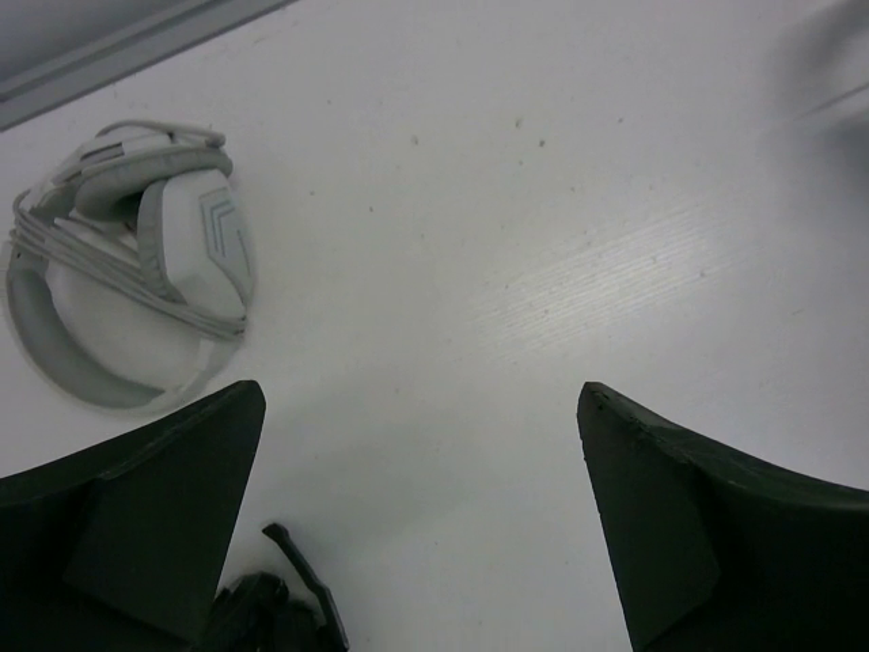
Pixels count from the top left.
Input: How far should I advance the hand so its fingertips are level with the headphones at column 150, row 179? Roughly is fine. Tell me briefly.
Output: The headphones at column 150, row 179: 0.23 meters.
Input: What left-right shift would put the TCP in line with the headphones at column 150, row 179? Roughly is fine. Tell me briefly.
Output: 0.19 meters left, more or less.
